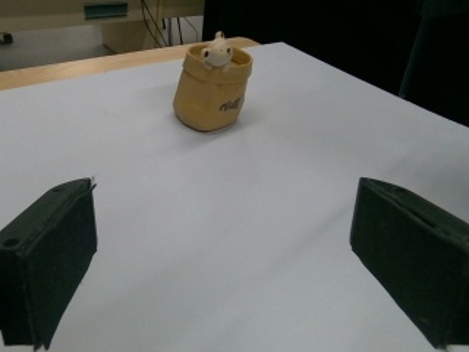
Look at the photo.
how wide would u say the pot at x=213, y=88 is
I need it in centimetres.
Close to 7.4 centimetres.
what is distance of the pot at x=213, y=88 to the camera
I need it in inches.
Looks like 13.1 inches.
